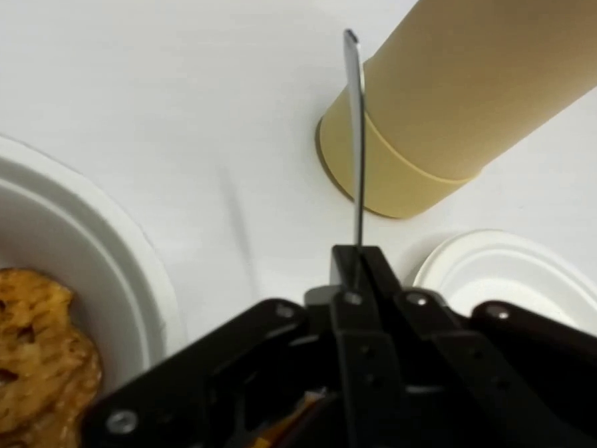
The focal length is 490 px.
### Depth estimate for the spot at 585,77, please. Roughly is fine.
Estimated at 22 cm.

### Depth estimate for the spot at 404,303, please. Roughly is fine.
Estimated at 13 cm.

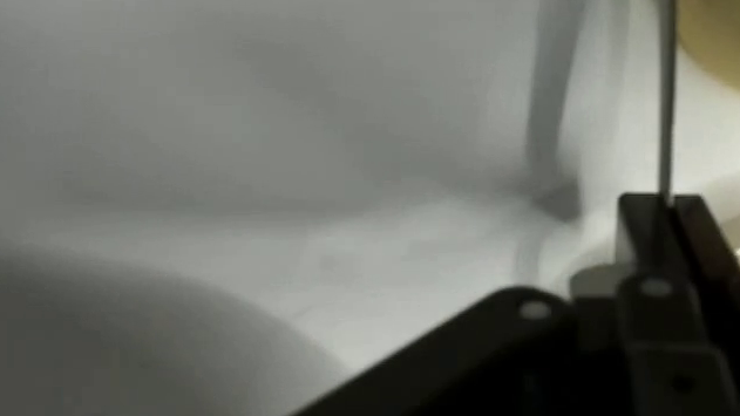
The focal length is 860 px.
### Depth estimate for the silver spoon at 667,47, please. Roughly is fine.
Estimated at 16 cm.

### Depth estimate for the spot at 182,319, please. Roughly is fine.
Estimated at 17 cm.

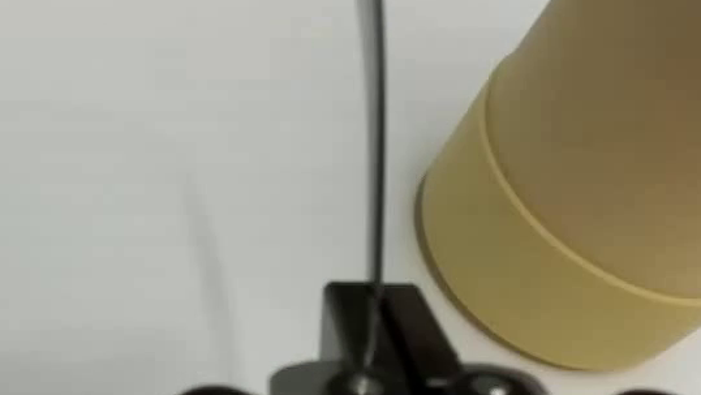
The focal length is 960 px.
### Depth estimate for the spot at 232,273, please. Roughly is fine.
Estimated at 28 cm.

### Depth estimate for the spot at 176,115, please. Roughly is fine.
Estimated at 31 cm.

